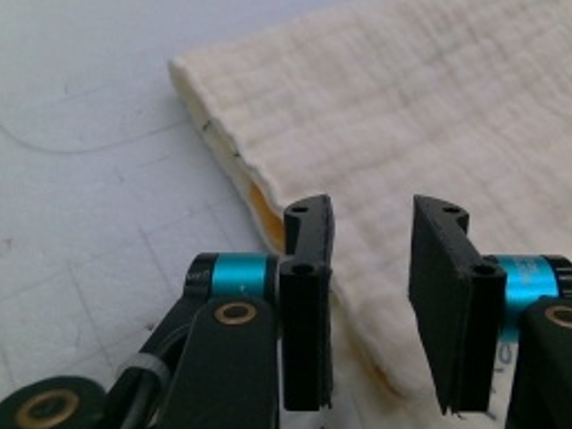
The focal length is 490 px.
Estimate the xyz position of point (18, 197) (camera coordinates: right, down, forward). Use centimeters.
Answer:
(-7.3, -0.5, 13.9)

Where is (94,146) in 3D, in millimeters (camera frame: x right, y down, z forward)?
(-57, -20, 150)

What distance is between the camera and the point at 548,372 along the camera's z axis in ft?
0.192

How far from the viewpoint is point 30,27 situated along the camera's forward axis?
17.3cm

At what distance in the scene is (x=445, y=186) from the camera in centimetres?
15.2

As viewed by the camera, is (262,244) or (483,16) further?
(483,16)

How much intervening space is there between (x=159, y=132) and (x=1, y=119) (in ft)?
0.153

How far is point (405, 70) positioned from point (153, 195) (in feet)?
0.320

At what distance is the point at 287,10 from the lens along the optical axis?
0.191 meters

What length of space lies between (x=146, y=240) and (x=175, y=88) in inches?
2.21

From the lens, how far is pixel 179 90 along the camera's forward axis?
0.530 feet

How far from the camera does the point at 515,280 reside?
7.4 cm

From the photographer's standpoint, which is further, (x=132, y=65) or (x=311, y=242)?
(x=132, y=65)

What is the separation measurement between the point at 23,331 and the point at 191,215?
0.162 ft

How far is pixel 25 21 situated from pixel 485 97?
0.544 ft

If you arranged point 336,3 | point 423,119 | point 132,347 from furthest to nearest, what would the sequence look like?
point 336,3 > point 423,119 > point 132,347

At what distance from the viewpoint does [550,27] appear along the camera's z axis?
0.187 meters

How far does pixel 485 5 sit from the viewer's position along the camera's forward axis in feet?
0.607

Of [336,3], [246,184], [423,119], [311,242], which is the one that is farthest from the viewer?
[336,3]

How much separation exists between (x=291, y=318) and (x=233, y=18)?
14.4cm

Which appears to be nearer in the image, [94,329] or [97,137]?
[94,329]

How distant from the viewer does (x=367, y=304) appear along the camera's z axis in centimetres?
12.9

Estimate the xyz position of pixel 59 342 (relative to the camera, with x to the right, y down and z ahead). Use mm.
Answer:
(-54, 31, 120)
